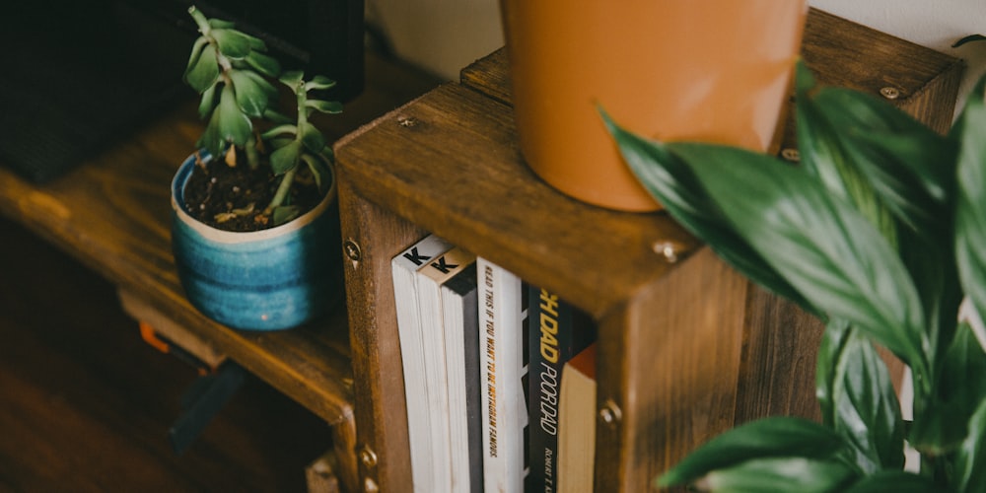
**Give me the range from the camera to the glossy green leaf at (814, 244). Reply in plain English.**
The glossy green leaf at (814, 244) lies at roughly 0.667m from the camera.

